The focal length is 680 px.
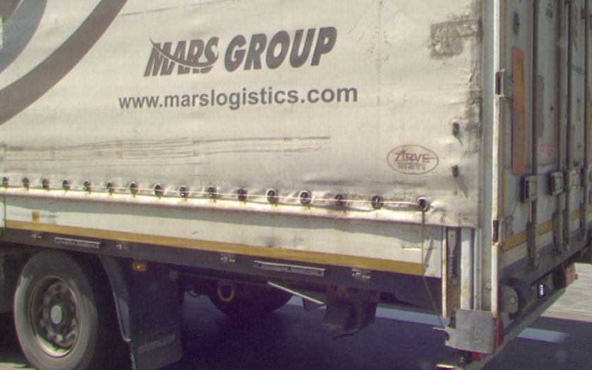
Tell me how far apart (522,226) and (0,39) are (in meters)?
3.63

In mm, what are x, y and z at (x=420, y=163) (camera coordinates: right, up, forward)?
(558, 90, 3015)

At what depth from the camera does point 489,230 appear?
2.86m

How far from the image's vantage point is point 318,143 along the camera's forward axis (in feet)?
10.9

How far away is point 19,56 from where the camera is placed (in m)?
4.52

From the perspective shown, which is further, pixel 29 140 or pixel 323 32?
pixel 29 140

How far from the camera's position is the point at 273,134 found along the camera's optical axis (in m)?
3.45

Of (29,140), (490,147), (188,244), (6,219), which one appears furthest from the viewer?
(6,219)

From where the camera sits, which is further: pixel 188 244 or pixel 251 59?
pixel 188 244

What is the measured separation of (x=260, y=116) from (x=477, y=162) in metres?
1.16

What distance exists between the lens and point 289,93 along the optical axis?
3.36 m

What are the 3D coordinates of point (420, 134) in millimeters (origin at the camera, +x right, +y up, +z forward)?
(559, 219, 3019)

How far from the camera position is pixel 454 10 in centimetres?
290

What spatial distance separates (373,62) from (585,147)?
0.99 m

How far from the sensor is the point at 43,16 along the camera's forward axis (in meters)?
4.37

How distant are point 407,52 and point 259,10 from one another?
2.82 feet

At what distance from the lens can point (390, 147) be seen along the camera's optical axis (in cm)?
308

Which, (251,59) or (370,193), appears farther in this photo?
(251,59)

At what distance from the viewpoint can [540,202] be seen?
2.73 m

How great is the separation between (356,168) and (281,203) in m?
0.45

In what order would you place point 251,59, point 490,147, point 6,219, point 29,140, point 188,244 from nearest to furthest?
point 490,147 < point 251,59 < point 188,244 < point 29,140 < point 6,219

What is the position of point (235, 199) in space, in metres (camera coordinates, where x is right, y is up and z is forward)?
(-0.31, -0.07, 3.58)

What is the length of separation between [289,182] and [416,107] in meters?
0.76
